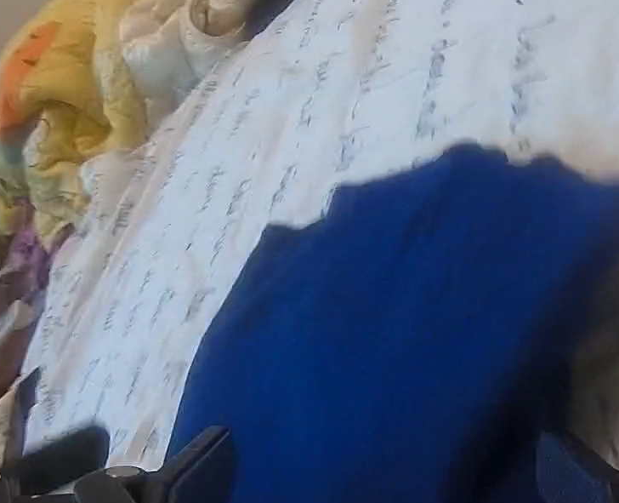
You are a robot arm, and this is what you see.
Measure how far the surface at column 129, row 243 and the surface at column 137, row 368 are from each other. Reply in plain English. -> I get 20.8 cm.
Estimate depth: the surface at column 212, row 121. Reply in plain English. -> Depth: 68.4 cm.
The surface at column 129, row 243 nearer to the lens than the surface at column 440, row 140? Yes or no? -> no
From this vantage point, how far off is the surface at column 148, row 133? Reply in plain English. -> Close to 92.9 cm.
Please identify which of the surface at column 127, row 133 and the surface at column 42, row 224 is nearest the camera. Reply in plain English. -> The surface at column 127, row 133, it seems.
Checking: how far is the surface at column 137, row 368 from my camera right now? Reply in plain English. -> Looks like 50.4 cm.
